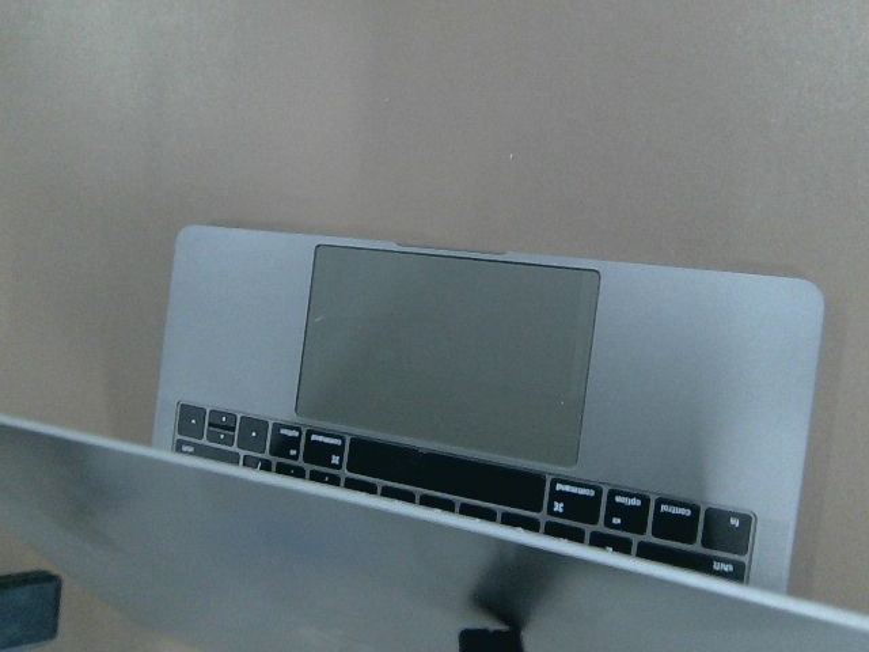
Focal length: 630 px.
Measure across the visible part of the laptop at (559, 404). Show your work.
Physical span ≈ 30.5 cm
Edge pixels: (163, 353), (807, 437)
Apparent span = √((807 − 163)² + (437 − 353)²) = 649 px
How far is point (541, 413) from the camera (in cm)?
27.3
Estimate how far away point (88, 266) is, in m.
0.363
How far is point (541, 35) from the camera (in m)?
0.284
